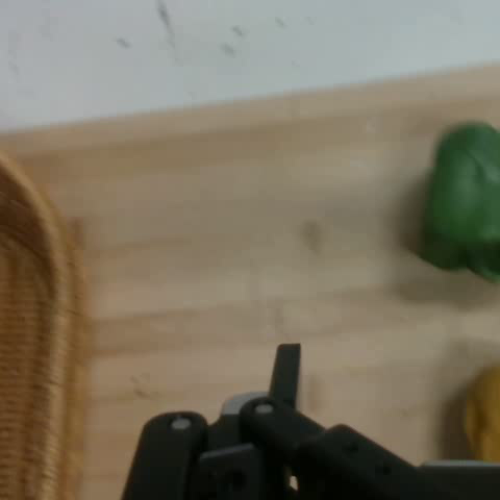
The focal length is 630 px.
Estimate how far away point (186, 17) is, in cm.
45.2
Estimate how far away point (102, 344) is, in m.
0.389
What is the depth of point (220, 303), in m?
0.388
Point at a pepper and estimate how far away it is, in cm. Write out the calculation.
Pixel: (484, 198)
Opposite edges: (478, 274), (494, 129)
Apparent size = sqrt((494 - 478)**2 + (274 - 129)**2) = 146 px
Actual size ~ 8.1 cm
Distance from the camera = focal length * actual size / apparent size = 630 * 8.1 / 146 = 35.0 cm
